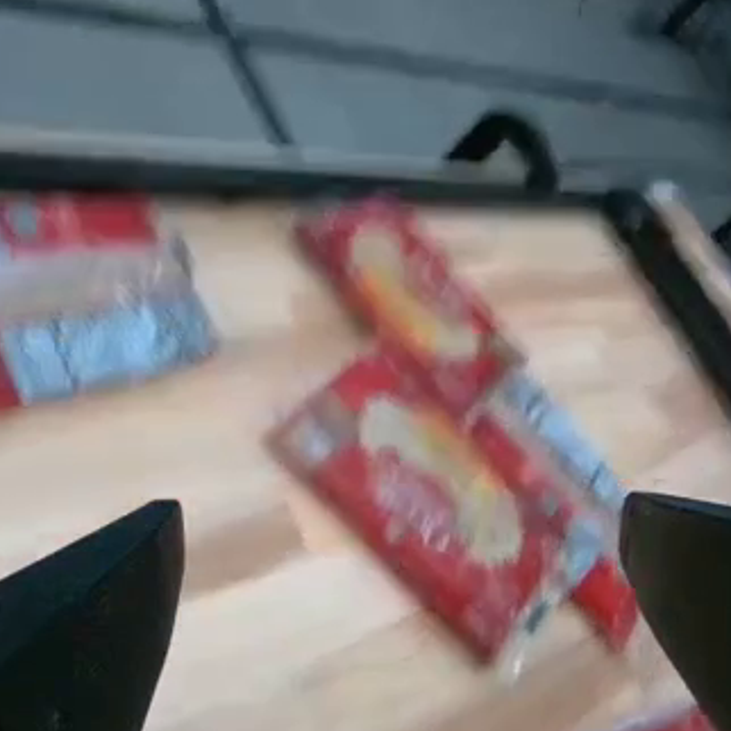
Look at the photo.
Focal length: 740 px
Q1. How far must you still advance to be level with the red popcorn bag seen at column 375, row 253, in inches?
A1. about 16.1 inches

